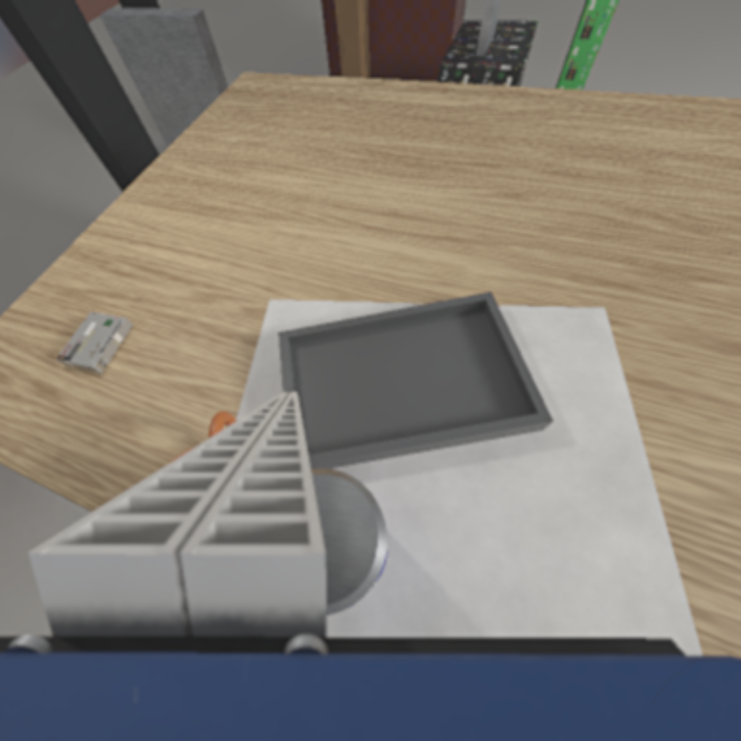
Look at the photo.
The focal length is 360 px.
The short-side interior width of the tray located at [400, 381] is 12.3 cm.
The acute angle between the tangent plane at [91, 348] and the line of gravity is 89 deg.
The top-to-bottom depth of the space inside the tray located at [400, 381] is 1.4 cm.
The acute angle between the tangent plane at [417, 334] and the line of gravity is 90 deg.
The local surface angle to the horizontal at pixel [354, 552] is 0 deg.
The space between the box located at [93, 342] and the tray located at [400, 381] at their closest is 18.8 cm.
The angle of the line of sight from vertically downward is 29 deg.
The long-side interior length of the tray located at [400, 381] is 20.0 cm.
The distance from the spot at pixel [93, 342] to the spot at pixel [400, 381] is 33.7 cm.
